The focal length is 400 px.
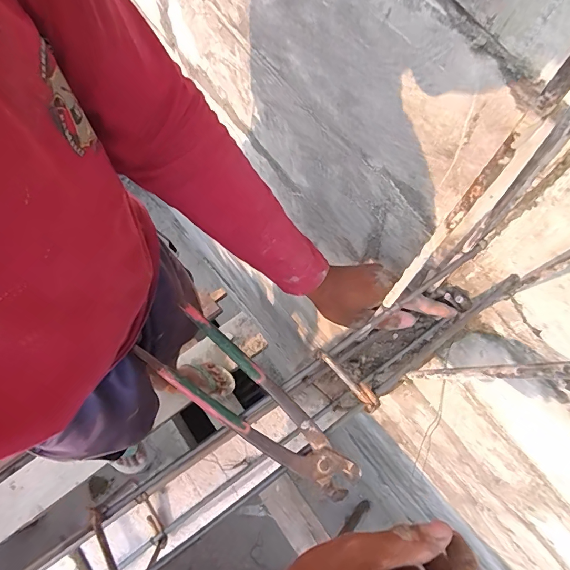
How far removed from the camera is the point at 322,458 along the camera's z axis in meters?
0.314

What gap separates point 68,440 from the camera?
61.7 centimetres

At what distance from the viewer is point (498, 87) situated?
30.4cm

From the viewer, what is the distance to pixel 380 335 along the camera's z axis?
480 mm

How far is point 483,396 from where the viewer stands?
0.588m

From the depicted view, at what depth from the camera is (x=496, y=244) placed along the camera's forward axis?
39.1cm

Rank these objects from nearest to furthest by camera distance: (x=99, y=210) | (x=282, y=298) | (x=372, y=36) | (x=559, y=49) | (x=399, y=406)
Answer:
(x=559, y=49) < (x=99, y=210) < (x=372, y=36) < (x=399, y=406) < (x=282, y=298)

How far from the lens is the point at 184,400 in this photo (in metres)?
1.376

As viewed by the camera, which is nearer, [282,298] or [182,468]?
[182,468]

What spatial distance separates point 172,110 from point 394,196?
10.61 inches

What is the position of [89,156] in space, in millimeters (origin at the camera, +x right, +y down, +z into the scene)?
(-139, -90, 284)

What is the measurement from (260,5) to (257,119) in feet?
0.675

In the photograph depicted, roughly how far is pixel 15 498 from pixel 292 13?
1550mm

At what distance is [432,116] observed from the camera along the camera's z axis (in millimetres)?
373

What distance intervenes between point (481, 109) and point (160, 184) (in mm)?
295

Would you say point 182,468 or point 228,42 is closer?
point 182,468

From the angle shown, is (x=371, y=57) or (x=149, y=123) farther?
(x=371, y=57)

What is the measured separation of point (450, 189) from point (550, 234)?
104 millimetres

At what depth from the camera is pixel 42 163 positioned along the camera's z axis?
0.238 meters

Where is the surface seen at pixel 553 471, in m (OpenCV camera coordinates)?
(0.365, 0.255, 0.539)

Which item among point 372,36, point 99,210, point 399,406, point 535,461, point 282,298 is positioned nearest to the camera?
point 99,210

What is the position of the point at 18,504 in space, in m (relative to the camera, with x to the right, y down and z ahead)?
(-0.866, 0.711, 1.238)

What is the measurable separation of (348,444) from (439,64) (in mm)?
2081
